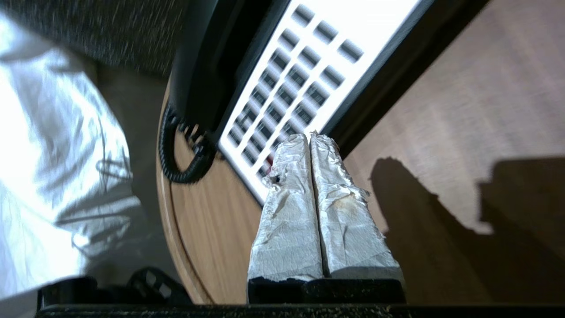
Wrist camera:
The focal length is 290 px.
For this image, determine the depth of point x=53, y=219.
Answer:
In camera coordinates, point x=53, y=219 has a depth of 47 cm.
Distance from camera to point x=516, y=263: does it exceed 40 cm? (yes/no)
Answer:
no
What's the camera's distance to point x=179, y=163?
Answer:
The scene depth at point x=179, y=163 is 33 cm.
Find the depth of point x=473, y=272.
Answer:
Measured from the camera, point x=473, y=272 is 16 cm away.
At what distance from the camera does point x=333, y=156 appear?
Answer:
The distance between the camera and point x=333, y=156 comes out to 10 cm.
Please report how much more distance separates the camera from point x=81, y=45 than from point x=288, y=208.
Answer:
The depth of point x=81, y=45 exceeds that of point x=288, y=208 by 30 cm.
What's the length of the vector from point x=333, y=156 to point x=516, y=263?
Answer:
From point x=333, y=156 to point x=516, y=263 it is 13 cm.
